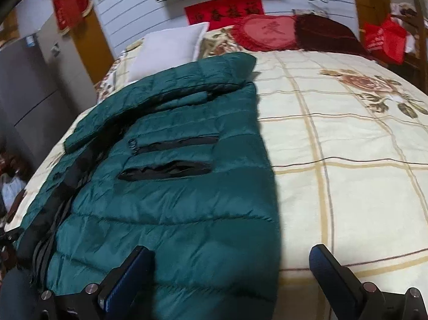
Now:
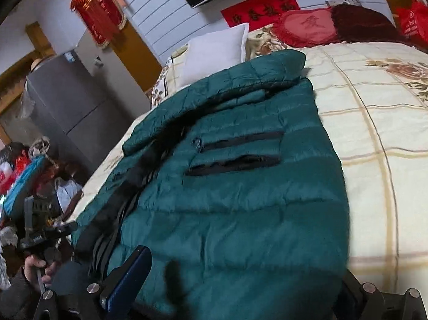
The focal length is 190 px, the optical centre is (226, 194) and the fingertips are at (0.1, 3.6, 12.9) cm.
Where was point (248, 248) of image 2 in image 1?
[174, 265]
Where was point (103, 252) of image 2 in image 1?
[41, 260]
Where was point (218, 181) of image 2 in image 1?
[148, 188]
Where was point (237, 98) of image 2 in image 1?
[179, 99]
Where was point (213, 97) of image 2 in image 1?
[155, 96]
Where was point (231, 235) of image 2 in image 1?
[158, 249]
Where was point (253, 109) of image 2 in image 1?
[192, 112]
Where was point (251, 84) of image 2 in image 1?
[194, 85]
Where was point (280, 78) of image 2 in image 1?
[224, 81]
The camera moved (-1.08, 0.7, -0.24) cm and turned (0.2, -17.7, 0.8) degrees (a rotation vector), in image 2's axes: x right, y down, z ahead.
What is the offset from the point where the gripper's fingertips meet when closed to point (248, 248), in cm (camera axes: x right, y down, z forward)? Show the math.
Same point in image 1: (174, 265)
Lens distortion: too large to triangulate
Depth ≈ 10.4 cm
Right of the camera ≈ 1.3 cm
Down from the camera ≈ 3.1 cm
From the fingertips = (right, down, depth) - fingertips = (1.3, 3.1, 10.4) - (0.1, 3.6, 12.9) = (1.2, -0.5, -2.5) cm
If I closed now, would that point be between the fingertips? maybe
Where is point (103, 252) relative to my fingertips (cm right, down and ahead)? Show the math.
Same point in image 1: (41, 260)
Lens distortion: too large to triangulate
Depth ≈ 17.2 cm
Right of the camera ≈ -13.7 cm
Down from the camera ≈ 6.6 cm
From the fingertips = (right, down, depth) - fingertips = (-13.7, 6.6, 17.2) - (0.1, 3.6, 12.9) = (-13.8, 3.0, 4.3) cm
If I closed now, would that point be between the fingertips? no
